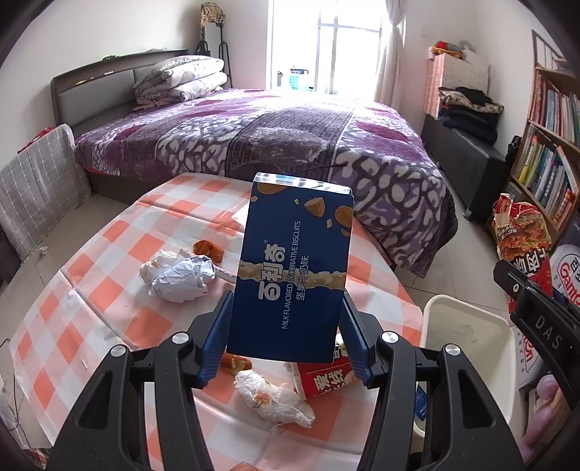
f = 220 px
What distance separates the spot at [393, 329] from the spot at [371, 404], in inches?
4.1 inches

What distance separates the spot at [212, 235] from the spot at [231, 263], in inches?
2.7 inches

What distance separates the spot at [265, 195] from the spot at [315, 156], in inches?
15.7 inches

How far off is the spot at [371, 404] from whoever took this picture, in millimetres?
183 millimetres

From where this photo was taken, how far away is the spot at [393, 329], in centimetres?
25.1 centimetres

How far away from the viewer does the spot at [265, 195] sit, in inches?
4.4 inches

